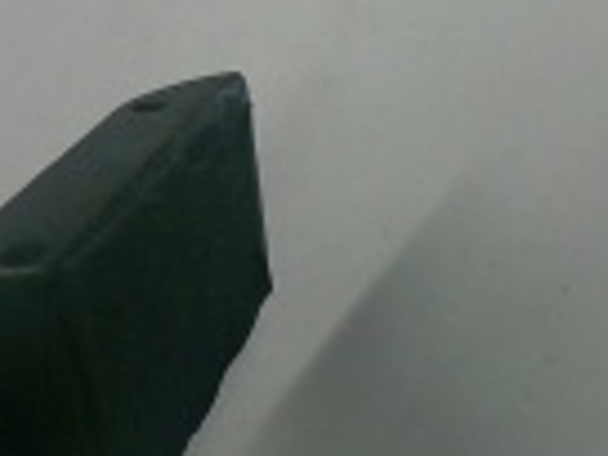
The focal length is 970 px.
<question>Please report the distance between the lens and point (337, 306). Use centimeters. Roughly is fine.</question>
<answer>Roughly 12 centimeters from the viewpoint.</answer>
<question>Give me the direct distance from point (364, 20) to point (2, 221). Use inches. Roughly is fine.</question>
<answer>3 inches or so.</answer>
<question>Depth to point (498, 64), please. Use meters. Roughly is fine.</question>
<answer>Close to 0.13 meters.</answer>
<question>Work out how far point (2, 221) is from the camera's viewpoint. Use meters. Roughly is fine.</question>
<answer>Roughly 0.08 meters.</answer>
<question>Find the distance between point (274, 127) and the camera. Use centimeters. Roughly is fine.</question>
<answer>Estimated at 13 centimeters.</answer>
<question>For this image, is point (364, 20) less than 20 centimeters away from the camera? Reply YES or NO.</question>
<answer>YES</answer>
